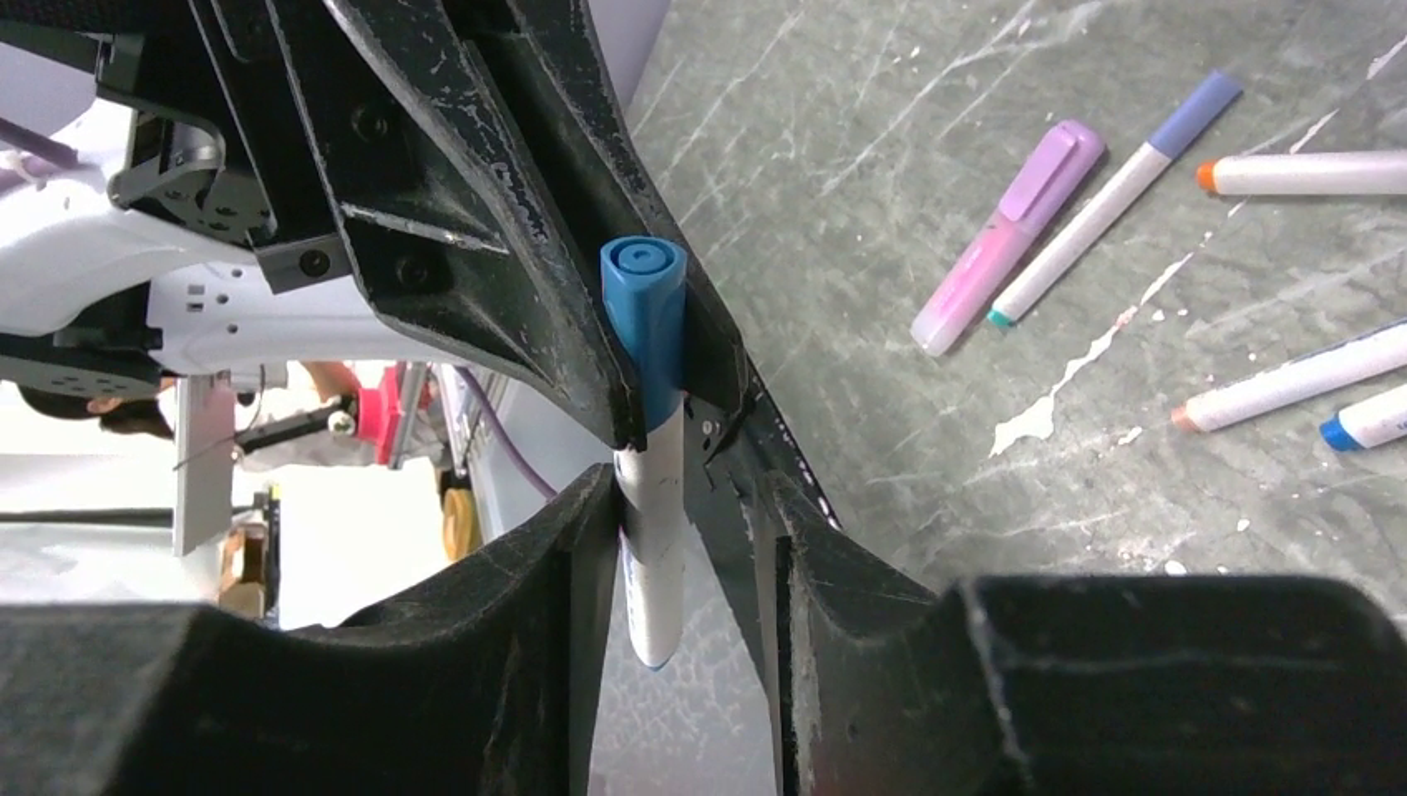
In real life, the blue pen cap located at (642, 261) is about 26 mm long.
Going straight from the white pen located at (1160, 150) to the pink-purple highlighter located at (1067, 153) covers 34 mm.
Along the camera's viewing axis, the pink-purple highlighter is 293 mm out.
